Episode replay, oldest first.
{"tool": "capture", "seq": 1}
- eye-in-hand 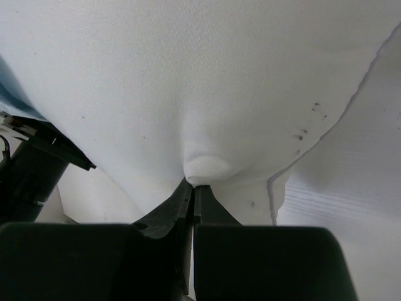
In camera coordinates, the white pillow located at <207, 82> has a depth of 13.3 centimetres.
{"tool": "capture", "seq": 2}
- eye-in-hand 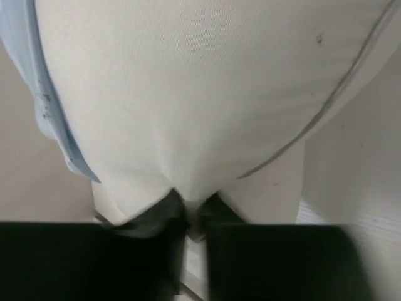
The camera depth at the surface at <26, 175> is 72.6 centimetres.
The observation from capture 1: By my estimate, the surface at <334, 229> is 24.4 centimetres from the camera.
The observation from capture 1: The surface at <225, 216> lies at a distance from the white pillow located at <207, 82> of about 7.7 centimetres.
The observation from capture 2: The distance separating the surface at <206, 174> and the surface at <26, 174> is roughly 81.6 centimetres.
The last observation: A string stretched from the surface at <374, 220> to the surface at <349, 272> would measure 23.9 centimetres.
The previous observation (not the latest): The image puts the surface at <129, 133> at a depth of 15.6 centimetres.
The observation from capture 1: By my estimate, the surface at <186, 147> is 14.5 centimetres from the camera.
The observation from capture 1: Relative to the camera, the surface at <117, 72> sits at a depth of 14.2 centimetres.
